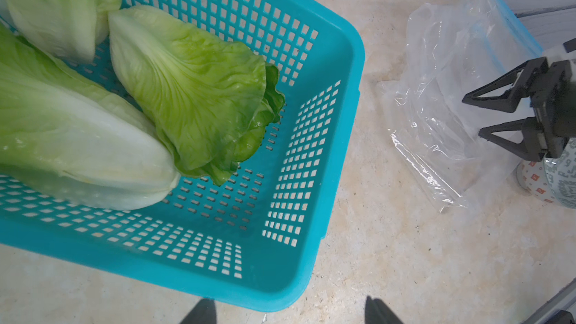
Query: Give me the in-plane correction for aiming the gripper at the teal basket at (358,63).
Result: right by 0.073m / up by 0.077m
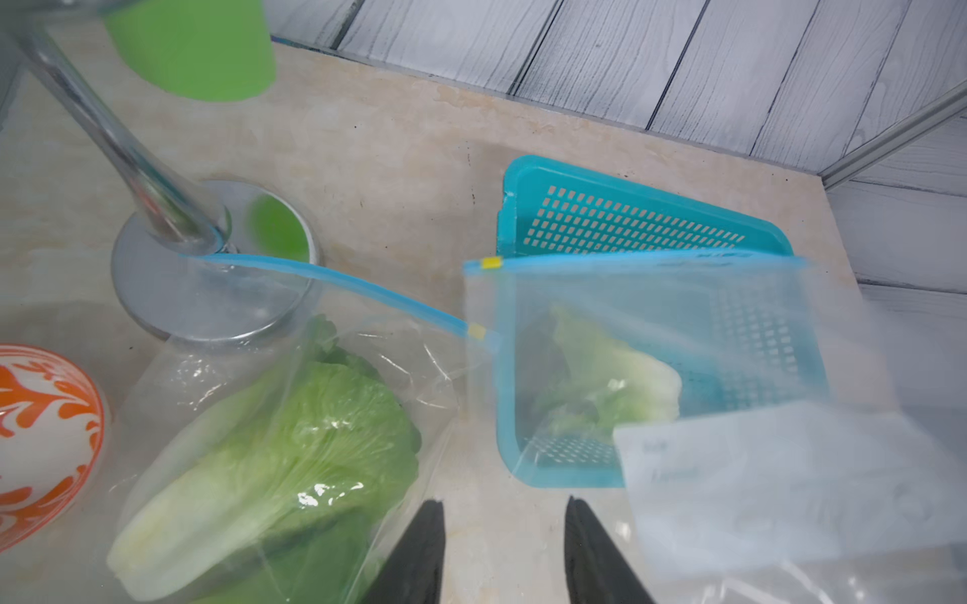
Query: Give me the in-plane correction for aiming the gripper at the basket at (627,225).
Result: right by 0.139m / up by 0.011m
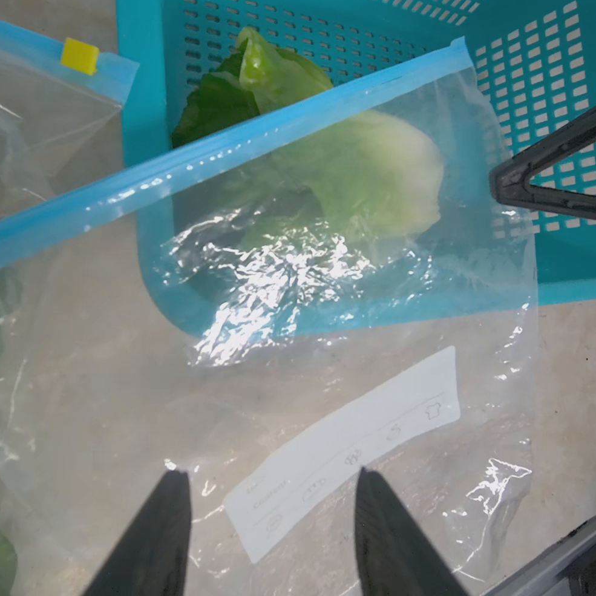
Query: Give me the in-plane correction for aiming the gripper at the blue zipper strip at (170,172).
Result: left by 0.030m / up by 0.050m
